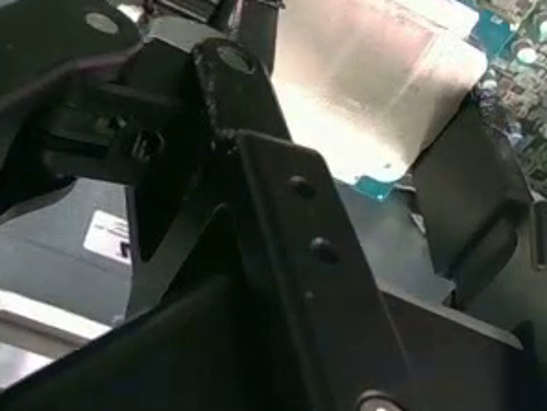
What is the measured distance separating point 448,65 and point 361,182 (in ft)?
0.112

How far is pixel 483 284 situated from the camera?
11.9 cm

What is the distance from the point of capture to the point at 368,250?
0.946ft

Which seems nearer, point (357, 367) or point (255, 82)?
point (357, 367)

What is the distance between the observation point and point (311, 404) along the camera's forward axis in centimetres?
6.4

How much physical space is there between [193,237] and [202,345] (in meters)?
0.026

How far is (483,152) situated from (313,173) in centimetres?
5.7

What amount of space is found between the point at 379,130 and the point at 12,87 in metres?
0.086

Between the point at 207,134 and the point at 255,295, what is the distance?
27 millimetres

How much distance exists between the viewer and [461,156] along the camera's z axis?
0.464 feet

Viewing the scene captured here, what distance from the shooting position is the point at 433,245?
0.457 ft

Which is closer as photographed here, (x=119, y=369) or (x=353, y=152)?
(x=119, y=369)

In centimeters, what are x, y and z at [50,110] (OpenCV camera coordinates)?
(-2.9, -1.3, 9.7)

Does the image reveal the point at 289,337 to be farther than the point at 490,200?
No

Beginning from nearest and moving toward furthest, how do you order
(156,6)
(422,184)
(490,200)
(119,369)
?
(119,369) → (490,200) → (422,184) → (156,6)

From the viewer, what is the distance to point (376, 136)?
6.01 inches

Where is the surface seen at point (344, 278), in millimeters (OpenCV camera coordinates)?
(7, 7, 77)

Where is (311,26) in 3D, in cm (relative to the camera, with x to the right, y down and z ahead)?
(0.7, -3.4, 13.6)

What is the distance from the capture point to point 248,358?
2.91 inches

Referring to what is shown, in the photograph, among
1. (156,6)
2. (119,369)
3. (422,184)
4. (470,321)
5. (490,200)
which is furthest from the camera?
(156,6)

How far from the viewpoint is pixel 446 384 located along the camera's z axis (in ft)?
0.270

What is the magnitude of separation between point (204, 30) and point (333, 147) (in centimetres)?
4.4

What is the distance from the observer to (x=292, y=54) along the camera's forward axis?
0.461ft
